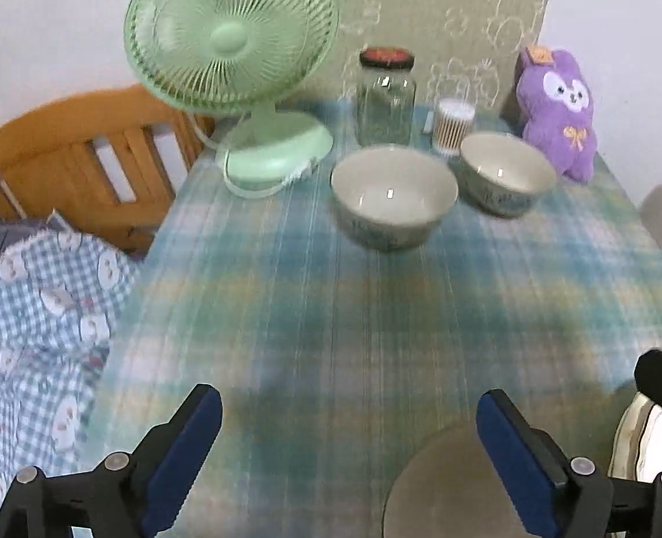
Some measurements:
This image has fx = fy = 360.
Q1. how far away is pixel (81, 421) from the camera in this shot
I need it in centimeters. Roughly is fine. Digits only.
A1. 41

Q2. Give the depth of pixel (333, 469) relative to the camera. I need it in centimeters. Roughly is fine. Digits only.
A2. 24

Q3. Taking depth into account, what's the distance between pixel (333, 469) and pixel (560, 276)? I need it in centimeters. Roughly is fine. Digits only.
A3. 31

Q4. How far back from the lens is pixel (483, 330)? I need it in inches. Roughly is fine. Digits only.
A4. 12

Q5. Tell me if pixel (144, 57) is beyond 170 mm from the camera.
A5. yep

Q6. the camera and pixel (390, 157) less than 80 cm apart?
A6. yep

